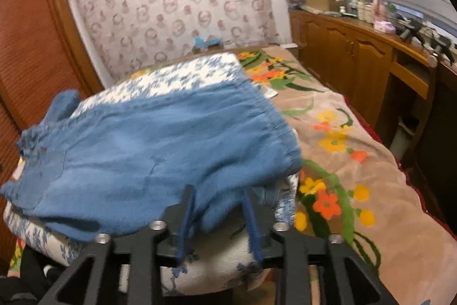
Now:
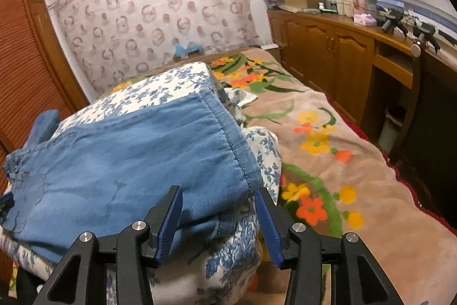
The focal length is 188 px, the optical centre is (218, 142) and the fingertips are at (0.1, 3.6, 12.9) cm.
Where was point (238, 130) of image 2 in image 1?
[280, 114]
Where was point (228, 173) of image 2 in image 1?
[273, 150]
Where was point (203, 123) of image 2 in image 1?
[244, 106]
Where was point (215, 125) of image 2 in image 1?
[256, 109]
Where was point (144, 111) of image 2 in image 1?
[177, 94]
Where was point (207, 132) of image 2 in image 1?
[249, 115]
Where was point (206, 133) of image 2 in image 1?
[248, 116]
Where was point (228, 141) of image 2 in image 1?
[271, 122]
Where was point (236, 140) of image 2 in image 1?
[278, 122]
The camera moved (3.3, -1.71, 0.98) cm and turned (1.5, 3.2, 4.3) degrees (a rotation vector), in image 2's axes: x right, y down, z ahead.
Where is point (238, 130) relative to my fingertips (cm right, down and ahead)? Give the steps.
Same point in image 1: (280, 114)
Lens distortion: too large to triangulate
Estimated depth ≈ 18.9 cm
Right of the camera = (x − centre x) × depth / focal length = (238 − 218) × 18.9 / 188 = 2.0 cm
Down from the camera = (y − centre y) × depth / focal length = (130 − 142) × 18.9 / 188 = -1.2 cm
From the fingertips = (right, down, depth) − fingertips = (2.0, -1.2, 18.9) − (0.1, 3.6, 12.9) = (1.9, -4.8, 6.0) cm
Between the fingers? no
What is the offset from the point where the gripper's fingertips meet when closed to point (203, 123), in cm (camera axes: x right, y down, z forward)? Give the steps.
Same point in image 1: (244, 106)
Lens distortion: small
Corrected for the turn = (244, 106) rotated by (-1.5, -3.2, -4.3) degrees = (231, 110)
Shift in x = 231 − 203 = 28 px
Pixels from centre = 231 − 218 = 13 px
Depth = (focal length × move right − pixels from centre × move ahead) / shift = (188 × 3.3 − 13 × 0.98) / 28 = (620.4 − 12.74) / 28 = 607.66 / 28 = 21.7 cm
Right of the camera = (x − centre x) × depth / focal length = (203 − 218) × 21.7 / 188 = -1.7 cm
Down from the camera = (y − centre y) × depth / focal length = (123 − 142) × 21.7 / 188 = -2.2 cm
From the fingertips = (right, down, depth) − fingertips = (-1.7, -2.2, 21.7) − (0.1, 3.6, 12.9) = (-1.8, -5.8, 8.8) cm
Between the fingers? no
